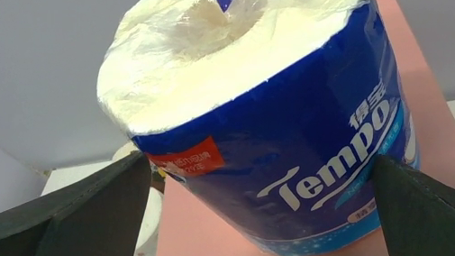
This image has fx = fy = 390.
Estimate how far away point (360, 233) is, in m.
0.166
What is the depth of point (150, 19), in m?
0.152
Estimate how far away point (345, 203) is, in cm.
14.7
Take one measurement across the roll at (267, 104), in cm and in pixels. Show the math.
True size ≈ 8.2 cm
Edges: (183, 183), (376, 4)
Size in the image = √((376 − 183)² + (183 − 4)²) = 263 px
